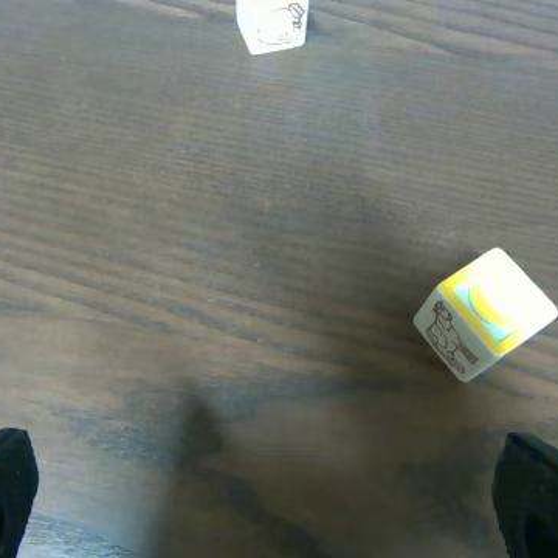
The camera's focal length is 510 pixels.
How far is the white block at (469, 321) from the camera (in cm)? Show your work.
Actual size: about 4.0 cm
Endpoints: (434, 348), (528, 277)
Size in pixels = sqrt((528 - 434)^2 + (348 - 277)^2) = 118 px
Distance = focal length * actual size / size in pixels = 510 * 4.0 / 118 = 17.3 cm
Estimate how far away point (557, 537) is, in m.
0.078
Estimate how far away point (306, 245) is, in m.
0.210
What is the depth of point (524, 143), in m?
0.237
